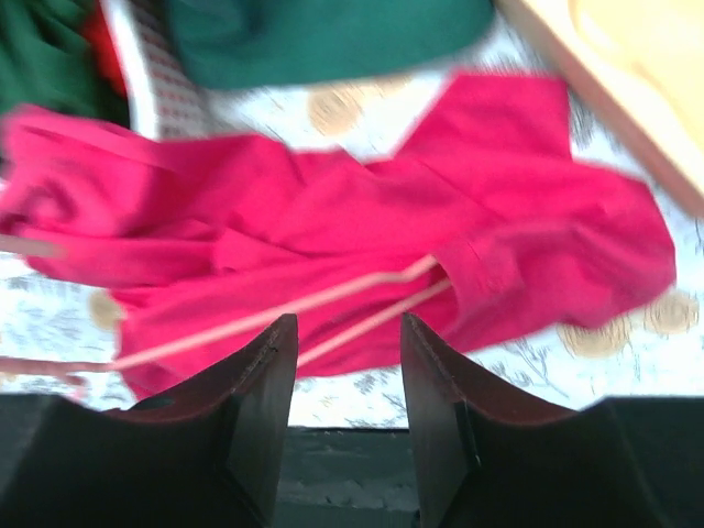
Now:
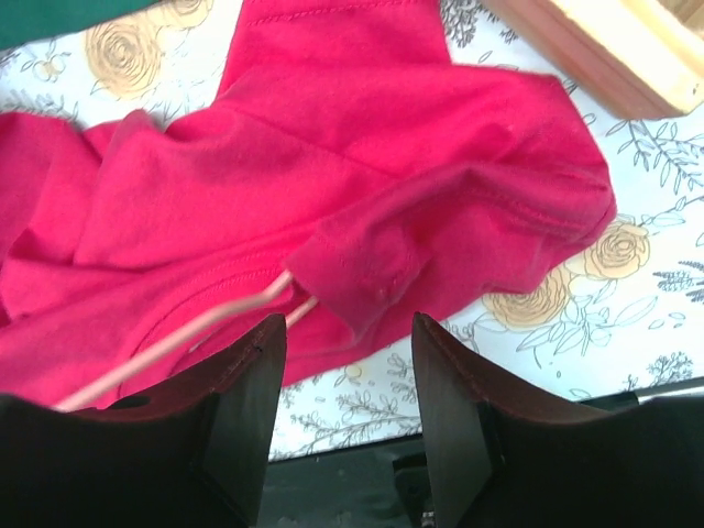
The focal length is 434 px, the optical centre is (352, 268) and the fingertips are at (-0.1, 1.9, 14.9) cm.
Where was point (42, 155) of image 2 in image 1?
[260, 165]
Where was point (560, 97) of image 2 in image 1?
[646, 193]
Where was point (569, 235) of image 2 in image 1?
[635, 291]
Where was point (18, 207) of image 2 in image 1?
[235, 196]
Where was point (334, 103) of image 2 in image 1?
[485, 169]
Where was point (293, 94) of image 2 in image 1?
[458, 158]
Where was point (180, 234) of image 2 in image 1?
[349, 235]
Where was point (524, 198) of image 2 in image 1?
[606, 255]
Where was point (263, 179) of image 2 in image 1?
[421, 210]
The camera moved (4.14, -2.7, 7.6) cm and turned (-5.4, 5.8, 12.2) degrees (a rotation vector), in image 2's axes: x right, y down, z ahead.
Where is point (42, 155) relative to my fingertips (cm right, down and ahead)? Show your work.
Match in image 1: (260, 165)
Lens distortion: small
Without the rotation = (260, 165) rotated by (5.4, -5.8, -12.2) degrees = (185, 145)
Parallax in x = 185 - 42 = 143 px
Pixels from centre = 185 - 352 = -167 px
Depth = (focal length * move right - pixels from centre * move ahead) / parallax = (434 * 4.14 - (-167) * 7.6) / 143 = (1796.76 - (-1269.2)) / 143 = 3065.96 / 143 = 21.4 cm
Right of the camera ≈ -15.5 cm
Down from the camera ≈ -5.7 cm
Offset = (right, down, depth) - fingertips = (-15.5, -5.7, 21.4) - (-0.1, 1.9, 14.9) = (-15.4, -7.6, 6.5) cm
If I closed now, would that point be between the fingertips? no
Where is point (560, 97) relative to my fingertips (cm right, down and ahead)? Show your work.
Match in image 1: (646, 193)
Lens distortion: small
Without the rotation = (646, 193) rotated by (5.4, -5.8, -12.2) degrees = (567, 101)
Parallax in x = 567 - 560 = 7 px, too small to triangulate
Depth ≈ 16.1 cm
Right of the camera = (x - centre x) * depth / focal length = (560 - 352) * 16.1 / 434 = 7.7 cm
Down from the camera = (y - centre y) * depth / focal length = (97 - 268) * 16.1 / 434 = -6.3 cm
Offset = (right, down, depth) - fingertips = (7.7, -6.3, 16.1) - (-0.1, 1.9, 14.9) = (7.8, -8.2, 1.2) cm
If I closed now, would that point be between the fingertips? no
